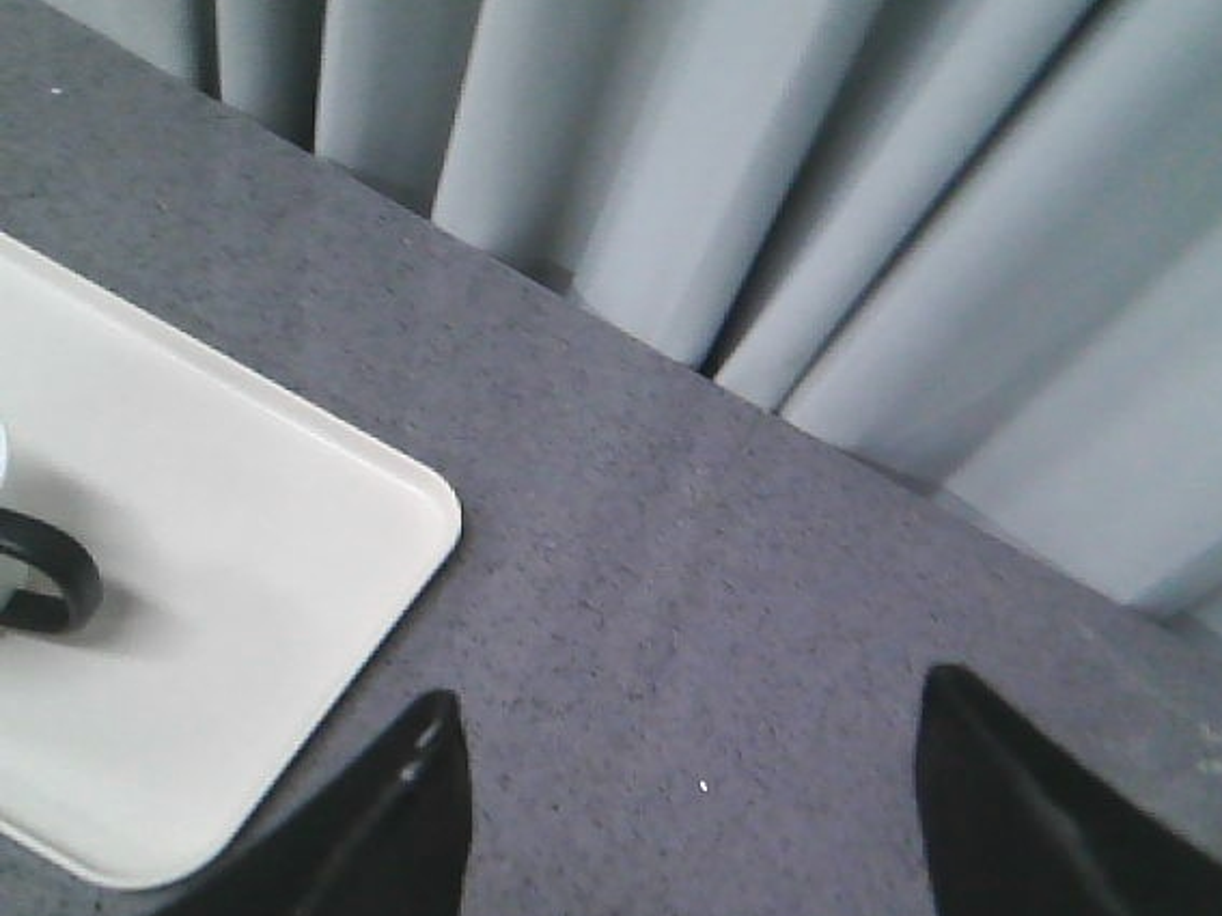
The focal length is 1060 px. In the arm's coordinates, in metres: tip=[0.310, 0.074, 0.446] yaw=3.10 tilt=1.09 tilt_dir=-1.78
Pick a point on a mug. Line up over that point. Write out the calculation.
Mug: pixel (35, 546)
Spot straight below the gripper: below the image
Offset right in the image ≈ -0.161 m
Offset up in the image ≈ 0.167 m
Image right, in the arm's axes = (cos(yaw), sin(yaw)) = (cos(3.10), sin(3.10)) = (-0.999, 0.042)
Image up, in the arm's axes = (-sin(yaw), cos(yaw)) = (-0.042, -0.999)
Move = offset right * image right + offset up * image up = -0.161 * (-0.999, 0.042) + 0.167 * (-0.042, -0.999) = (0.154, -0.174) m
Target = tip + move = (0.310, 0.074) + (0.154, -0.174) = (0.464, -0.100) m
Length of the move = sqrt(0.154^2 + (-0.174)^2) = 0.232 m
Lined up before the move (within 0.02 m)? 0.232 >= 0.02, so no
